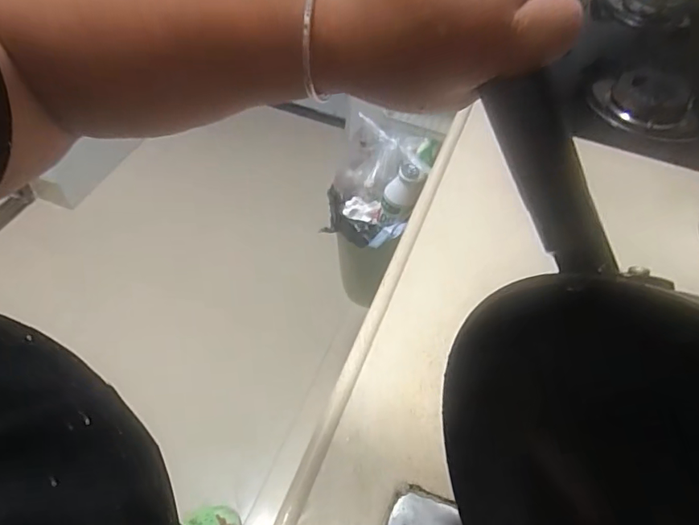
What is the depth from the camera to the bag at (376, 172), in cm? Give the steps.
Opposite edges: (405, 123), (358, 247)
Real size across the view ≈ 24.0 cm
Size in pixels = √((405 - 358)² + (247 - 123)²) = 133 px
Focal length ≈ 510 px
Depth = focal length × real size / size in pixels = 510 × 24.0 / 133 = 92.0 cm
